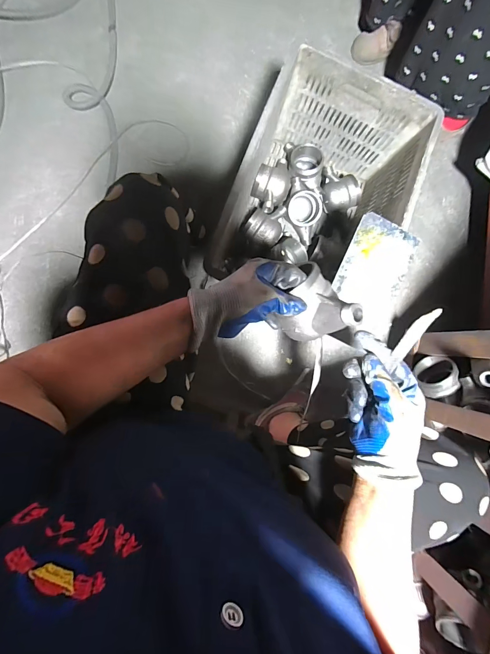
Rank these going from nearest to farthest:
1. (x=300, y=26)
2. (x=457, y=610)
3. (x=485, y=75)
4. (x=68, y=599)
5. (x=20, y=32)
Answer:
(x=68, y=599) < (x=457, y=610) < (x=485, y=75) < (x=20, y=32) < (x=300, y=26)

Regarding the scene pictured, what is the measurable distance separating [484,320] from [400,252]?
1.320 feet

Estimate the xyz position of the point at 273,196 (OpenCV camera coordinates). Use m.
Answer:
(0.068, -0.311, 0.740)

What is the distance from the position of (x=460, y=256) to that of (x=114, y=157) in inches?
37.65

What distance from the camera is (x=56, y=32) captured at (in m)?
0.748

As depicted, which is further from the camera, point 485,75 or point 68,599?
point 485,75

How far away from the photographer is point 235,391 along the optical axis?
29.44 inches

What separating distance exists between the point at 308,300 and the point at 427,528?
328 mm

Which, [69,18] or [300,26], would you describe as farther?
[300,26]

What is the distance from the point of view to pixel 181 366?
425 millimetres

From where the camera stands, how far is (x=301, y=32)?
2.783 feet

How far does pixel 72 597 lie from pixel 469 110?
107.3 centimetres

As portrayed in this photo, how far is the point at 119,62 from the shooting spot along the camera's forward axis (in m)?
0.768

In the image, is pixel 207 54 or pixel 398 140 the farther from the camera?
pixel 207 54

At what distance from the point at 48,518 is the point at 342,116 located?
0.820 metres

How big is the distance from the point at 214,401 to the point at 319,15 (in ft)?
3.543

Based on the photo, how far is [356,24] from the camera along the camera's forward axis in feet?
2.800

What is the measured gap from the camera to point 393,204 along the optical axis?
0.634 metres

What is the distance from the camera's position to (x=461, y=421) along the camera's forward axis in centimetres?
55.2

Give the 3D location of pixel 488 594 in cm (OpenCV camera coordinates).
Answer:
(35.7, 39.2, 45.4)

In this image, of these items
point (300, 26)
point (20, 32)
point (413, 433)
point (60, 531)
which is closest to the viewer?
point (60, 531)

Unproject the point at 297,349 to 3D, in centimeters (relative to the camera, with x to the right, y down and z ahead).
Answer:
(13.7, 5.8, 80.6)

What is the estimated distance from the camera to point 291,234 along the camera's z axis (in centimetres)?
82.3
